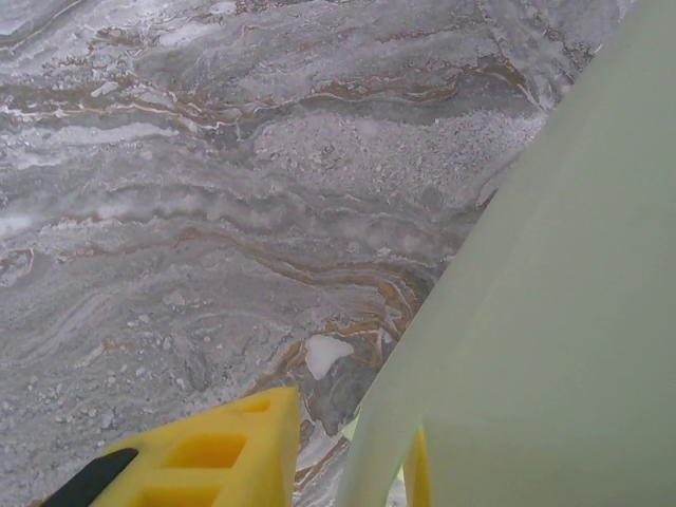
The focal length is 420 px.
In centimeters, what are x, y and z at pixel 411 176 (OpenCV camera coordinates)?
(3.7, -4.2, 22.3)

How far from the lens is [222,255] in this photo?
0.205 metres

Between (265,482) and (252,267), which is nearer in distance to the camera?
(265,482)

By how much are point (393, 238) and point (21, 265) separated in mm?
185

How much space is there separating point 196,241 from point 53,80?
14.7 cm

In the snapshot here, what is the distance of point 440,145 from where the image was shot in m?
0.231

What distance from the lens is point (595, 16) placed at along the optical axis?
0.271 m

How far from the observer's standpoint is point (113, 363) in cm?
18.5

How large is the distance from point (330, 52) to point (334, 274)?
147 millimetres

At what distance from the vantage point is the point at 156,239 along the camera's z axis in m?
0.208

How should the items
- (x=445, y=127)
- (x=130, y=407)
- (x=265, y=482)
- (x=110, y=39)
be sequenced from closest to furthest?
(x=265, y=482) → (x=130, y=407) → (x=445, y=127) → (x=110, y=39)

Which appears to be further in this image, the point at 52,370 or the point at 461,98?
the point at 461,98

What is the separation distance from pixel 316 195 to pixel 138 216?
0.092 m

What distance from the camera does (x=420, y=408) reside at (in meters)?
0.077

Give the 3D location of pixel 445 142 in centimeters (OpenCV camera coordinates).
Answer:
(5.7, -6.3, 23.2)

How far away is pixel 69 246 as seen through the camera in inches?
8.12

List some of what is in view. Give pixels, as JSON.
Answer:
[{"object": "curved green wall", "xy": [549, 318]}]

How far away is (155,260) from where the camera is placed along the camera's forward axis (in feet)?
0.668
